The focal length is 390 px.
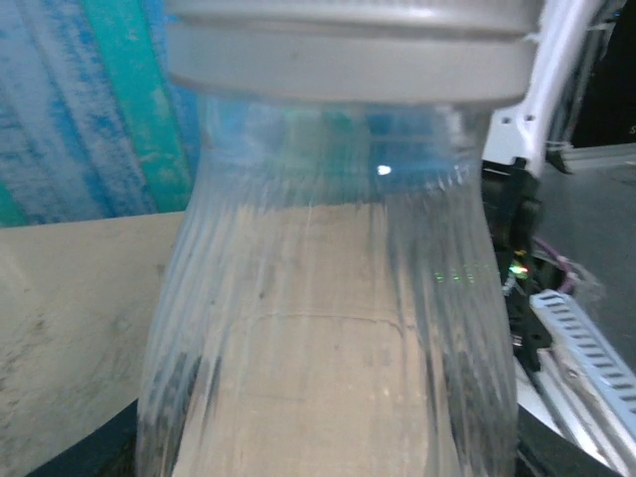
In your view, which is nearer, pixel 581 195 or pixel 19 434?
pixel 19 434

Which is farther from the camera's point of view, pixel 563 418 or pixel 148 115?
pixel 148 115

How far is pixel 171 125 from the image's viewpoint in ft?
2.038

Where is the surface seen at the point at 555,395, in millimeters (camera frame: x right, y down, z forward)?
(197, 130, 321)

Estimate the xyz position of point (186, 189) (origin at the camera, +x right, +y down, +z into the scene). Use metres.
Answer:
(-0.236, -0.088, 0.684)

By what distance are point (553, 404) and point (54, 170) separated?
771 millimetres

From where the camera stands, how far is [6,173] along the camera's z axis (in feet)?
2.150

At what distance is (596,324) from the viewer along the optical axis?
381mm

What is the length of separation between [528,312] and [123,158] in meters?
0.633

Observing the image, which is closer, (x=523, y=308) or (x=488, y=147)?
(x=488, y=147)

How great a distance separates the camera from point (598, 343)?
361 millimetres

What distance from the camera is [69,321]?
1.441 feet

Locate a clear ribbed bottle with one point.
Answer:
[328, 328]

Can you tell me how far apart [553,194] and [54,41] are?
0.774 meters

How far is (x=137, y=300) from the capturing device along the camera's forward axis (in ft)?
1.516

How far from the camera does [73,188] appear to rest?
0.674m

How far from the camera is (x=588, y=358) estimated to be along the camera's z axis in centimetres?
34.8

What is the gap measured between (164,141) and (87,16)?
193 mm
